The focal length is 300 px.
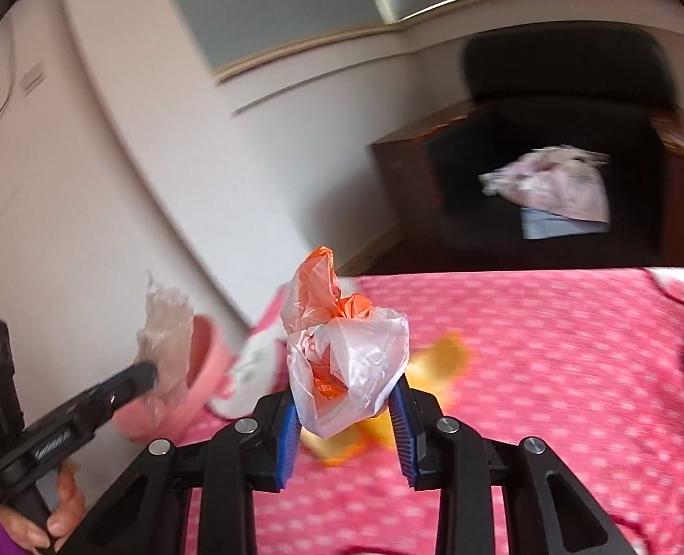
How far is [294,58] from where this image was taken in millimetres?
856

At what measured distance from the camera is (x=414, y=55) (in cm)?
113.7

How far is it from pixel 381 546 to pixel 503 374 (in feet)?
0.501

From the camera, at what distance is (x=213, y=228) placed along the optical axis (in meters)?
0.719

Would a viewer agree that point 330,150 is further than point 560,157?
Yes

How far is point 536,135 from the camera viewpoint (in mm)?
718

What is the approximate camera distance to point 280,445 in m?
0.070

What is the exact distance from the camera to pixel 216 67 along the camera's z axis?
0.724 meters

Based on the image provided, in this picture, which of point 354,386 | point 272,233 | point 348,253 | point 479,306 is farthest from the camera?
point 348,253

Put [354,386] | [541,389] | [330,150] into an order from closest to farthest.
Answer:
[354,386] → [541,389] → [330,150]

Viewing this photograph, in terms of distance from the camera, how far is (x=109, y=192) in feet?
2.012

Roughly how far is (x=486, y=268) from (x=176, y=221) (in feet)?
2.521

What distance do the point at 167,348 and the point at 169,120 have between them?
26.65 inches

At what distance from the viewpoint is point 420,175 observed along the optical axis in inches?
27.24

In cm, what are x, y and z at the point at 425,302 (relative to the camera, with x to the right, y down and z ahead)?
(8.1, 2.4, 28.0)

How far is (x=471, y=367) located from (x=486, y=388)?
0.023 meters

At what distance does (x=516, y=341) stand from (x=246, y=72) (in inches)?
41.55

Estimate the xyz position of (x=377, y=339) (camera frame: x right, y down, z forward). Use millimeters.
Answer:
(12, 21, 100)

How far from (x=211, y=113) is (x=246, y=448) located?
78.9 cm

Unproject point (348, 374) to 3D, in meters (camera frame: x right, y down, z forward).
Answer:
(0.002, 0.031, 0.092)

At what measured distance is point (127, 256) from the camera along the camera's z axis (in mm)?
692

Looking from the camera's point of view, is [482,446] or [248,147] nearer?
[482,446]

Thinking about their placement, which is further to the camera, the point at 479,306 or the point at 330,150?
the point at 330,150
